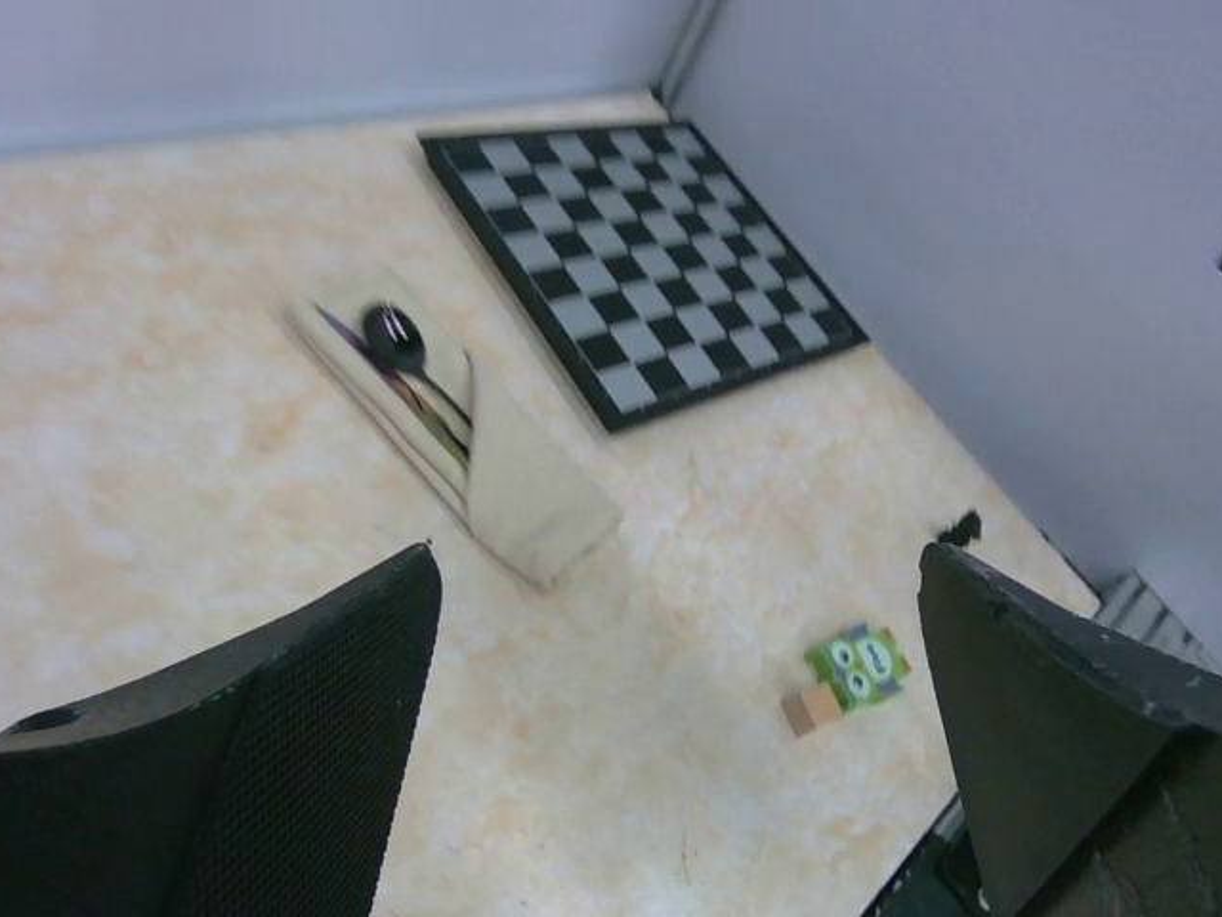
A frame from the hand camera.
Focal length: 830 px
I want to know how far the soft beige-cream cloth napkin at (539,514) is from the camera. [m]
0.547 m or so.
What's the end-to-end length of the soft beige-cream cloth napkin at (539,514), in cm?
About 26.1 cm.
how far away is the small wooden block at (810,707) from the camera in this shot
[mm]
Maybe 536 mm.
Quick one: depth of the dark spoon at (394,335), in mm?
I'd estimate 559 mm.
